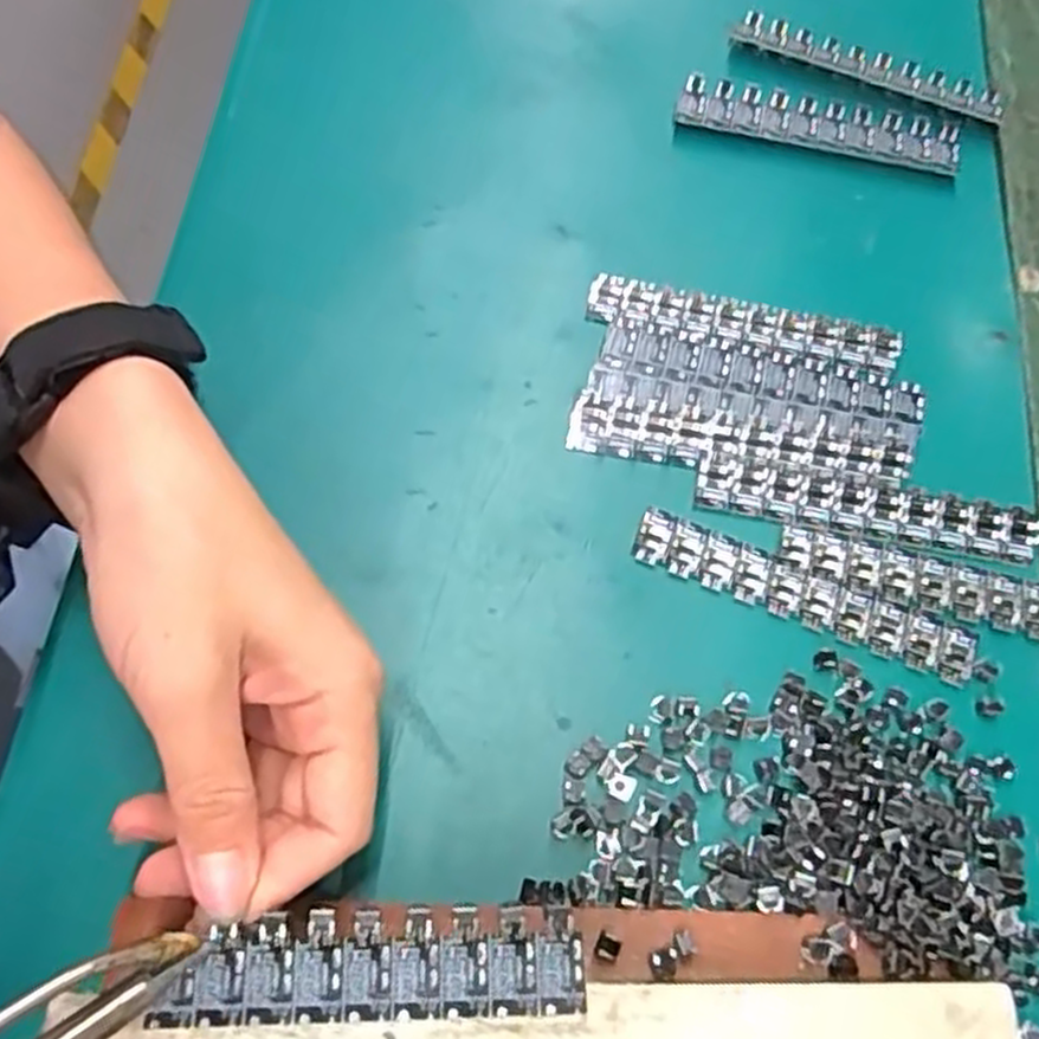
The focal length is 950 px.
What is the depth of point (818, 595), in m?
0.295
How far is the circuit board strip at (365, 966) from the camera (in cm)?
21.6
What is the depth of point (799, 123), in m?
0.364
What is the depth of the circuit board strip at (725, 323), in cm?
33.1
